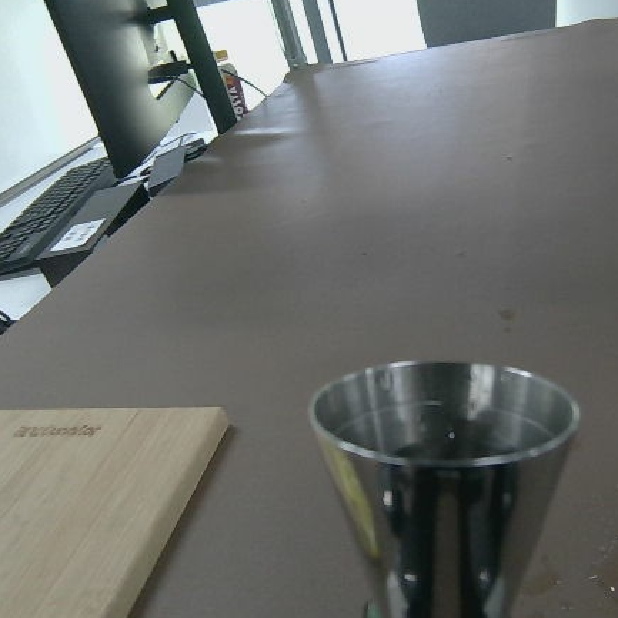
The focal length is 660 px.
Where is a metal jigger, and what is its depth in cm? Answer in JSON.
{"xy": [391, 424], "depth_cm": 14.6}
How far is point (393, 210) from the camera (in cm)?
69.4
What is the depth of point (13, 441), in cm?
46.3
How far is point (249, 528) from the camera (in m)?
0.376
